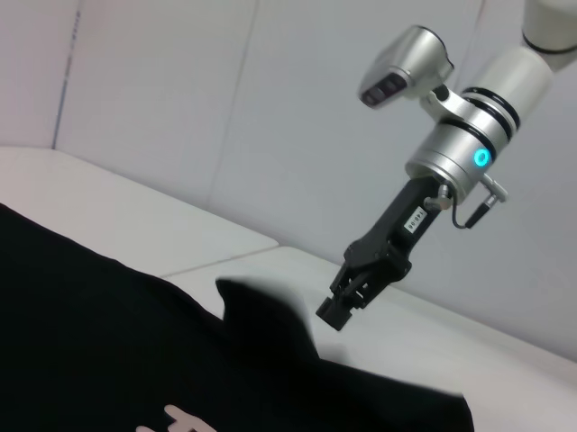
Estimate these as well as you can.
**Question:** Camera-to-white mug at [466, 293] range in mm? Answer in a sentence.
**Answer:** I'd need a view that shows the white mug, and this one doesn't.

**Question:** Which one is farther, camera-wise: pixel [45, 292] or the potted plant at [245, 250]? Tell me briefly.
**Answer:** There isn't a potted plant in this view.

**Question:** What depth would a depth sensor at the camera report for pixel [131, 158] in mm? Answer in a sentence.
**Answer:** Seen from the camera, pixel [131, 158] lies at a depth of 1030 millimeters.

